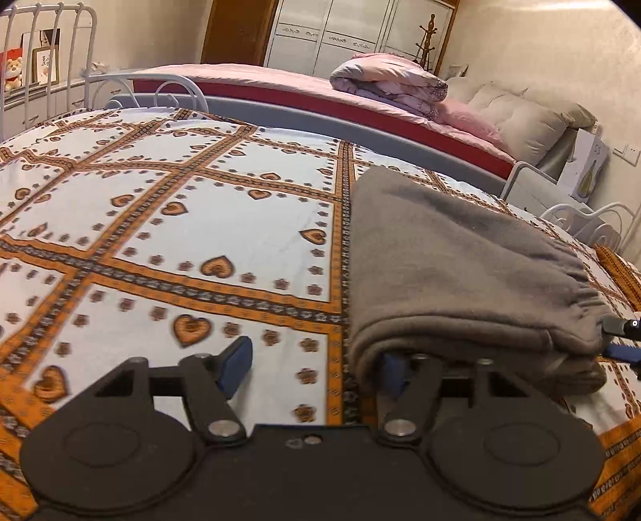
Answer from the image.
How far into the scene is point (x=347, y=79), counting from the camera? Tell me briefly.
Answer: It's 1.137 metres away.
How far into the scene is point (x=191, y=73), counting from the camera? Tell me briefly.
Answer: It's 1.027 metres away.
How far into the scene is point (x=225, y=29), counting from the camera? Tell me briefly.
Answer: It's 2.967 metres away.
